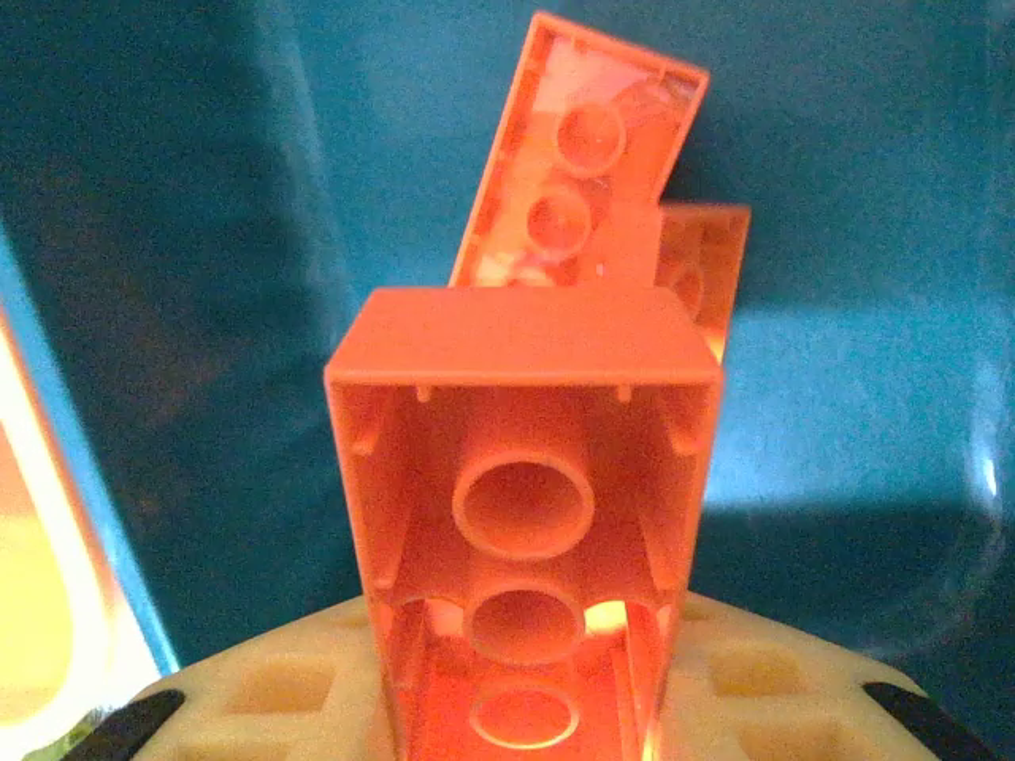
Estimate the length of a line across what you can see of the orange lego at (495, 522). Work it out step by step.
Real span ≈ 3.4 cm
Endpoints: (352, 522), (697, 522)
Apparent span = 697 − 352 = 345 px
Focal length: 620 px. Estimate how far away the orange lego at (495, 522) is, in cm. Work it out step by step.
Distance from the camera = focal length × real span / apparent span = 620 × 3.4 / 345 = 6.1 cm
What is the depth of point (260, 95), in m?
0.128
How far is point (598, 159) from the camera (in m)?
0.109
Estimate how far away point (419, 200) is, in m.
0.132
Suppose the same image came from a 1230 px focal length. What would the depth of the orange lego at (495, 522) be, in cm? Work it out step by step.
Distance from the camera = focal length × real span / apparent span = 1230 × 3.4 / 345 = 12.1 cm
